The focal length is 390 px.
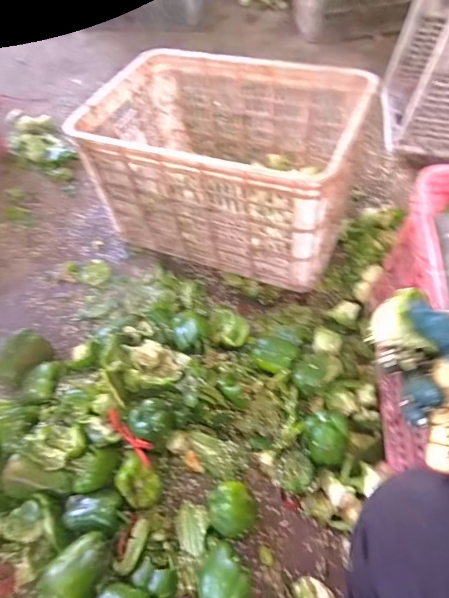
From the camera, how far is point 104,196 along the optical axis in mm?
844

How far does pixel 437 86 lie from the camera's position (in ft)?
2.985

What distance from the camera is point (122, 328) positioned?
76.3cm

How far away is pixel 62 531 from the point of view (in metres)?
0.589

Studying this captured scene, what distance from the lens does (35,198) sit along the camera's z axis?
3.441 ft

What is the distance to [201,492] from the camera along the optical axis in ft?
2.173

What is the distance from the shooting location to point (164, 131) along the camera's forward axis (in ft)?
3.346

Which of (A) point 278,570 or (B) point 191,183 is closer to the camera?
(A) point 278,570

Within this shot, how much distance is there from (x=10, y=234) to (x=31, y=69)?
31.90 inches

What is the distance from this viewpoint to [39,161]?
1107 millimetres

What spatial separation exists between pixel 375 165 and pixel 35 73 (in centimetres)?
121.6

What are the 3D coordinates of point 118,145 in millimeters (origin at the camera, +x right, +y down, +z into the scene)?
(-191, -277, 701)

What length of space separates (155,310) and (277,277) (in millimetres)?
262

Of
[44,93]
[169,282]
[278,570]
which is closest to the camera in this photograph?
[278,570]

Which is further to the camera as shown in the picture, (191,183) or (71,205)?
(71,205)

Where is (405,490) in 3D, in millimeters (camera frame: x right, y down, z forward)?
(135, 142, 290)

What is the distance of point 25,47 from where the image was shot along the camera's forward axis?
1.458 meters

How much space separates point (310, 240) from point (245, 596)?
54.8 cm

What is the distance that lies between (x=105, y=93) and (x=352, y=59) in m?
1.079

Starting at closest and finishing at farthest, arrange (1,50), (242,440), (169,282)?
1. (242,440)
2. (169,282)
3. (1,50)

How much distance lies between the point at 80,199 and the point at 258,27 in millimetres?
1115

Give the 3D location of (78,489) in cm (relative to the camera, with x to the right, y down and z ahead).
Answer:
(-22.4, 29.4, 60.1)
